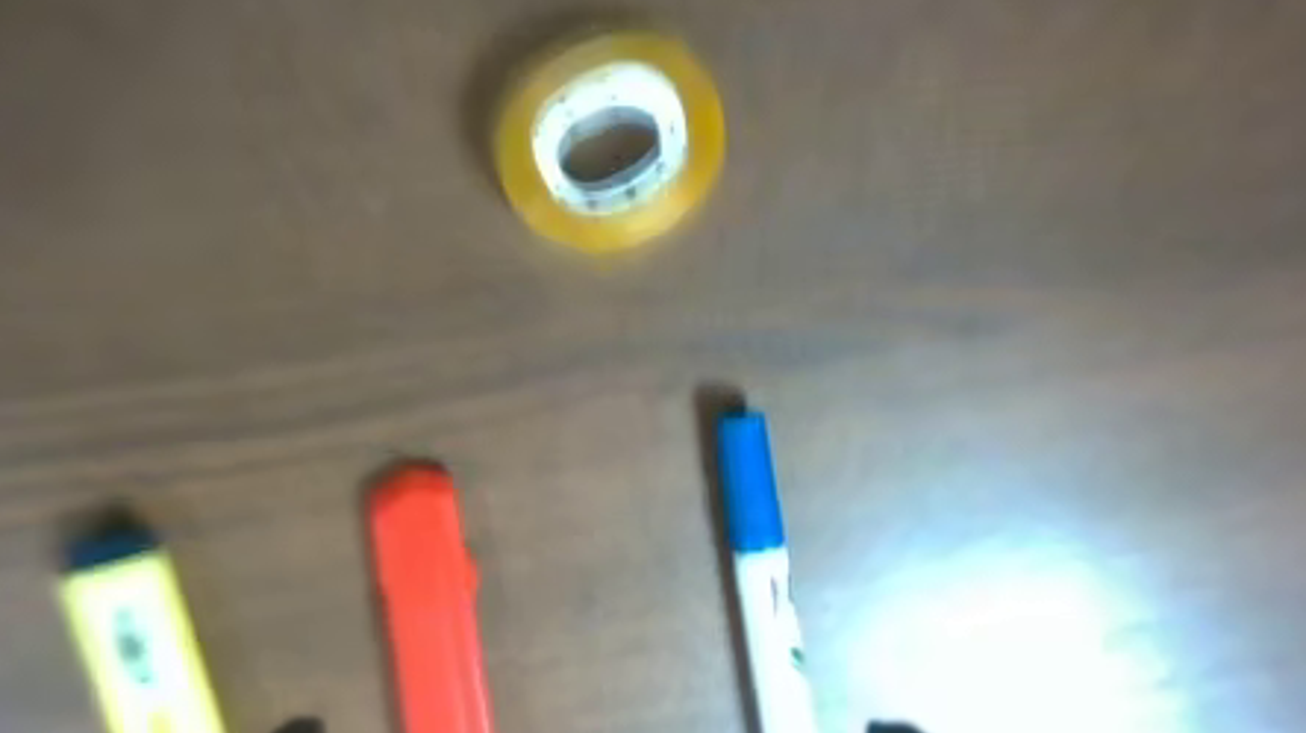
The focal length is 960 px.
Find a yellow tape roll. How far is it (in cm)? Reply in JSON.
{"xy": [622, 80], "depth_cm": 23.5}
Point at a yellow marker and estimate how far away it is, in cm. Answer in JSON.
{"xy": [125, 607], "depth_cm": 25.2}
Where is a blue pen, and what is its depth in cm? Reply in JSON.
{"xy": [751, 507], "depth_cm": 26.4}
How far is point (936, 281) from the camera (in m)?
0.269
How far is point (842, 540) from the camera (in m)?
0.279
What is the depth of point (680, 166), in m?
0.241
